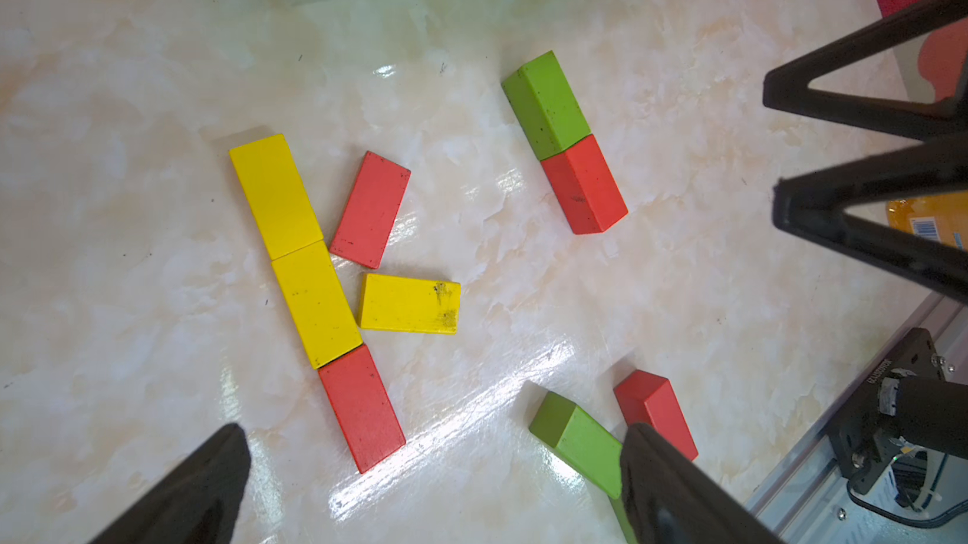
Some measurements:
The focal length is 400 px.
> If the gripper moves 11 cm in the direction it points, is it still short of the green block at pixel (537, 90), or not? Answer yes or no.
Yes
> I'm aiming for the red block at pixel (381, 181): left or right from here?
Left
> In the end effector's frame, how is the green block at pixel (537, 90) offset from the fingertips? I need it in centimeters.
Right: 6.7 cm; up: 4.0 cm; forward: 21.1 cm
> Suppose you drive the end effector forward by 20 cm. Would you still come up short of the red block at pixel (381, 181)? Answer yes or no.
No
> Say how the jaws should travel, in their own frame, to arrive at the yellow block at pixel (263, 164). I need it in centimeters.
Left: 9.5 cm; up: 1.5 cm; forward: 14.2 cm
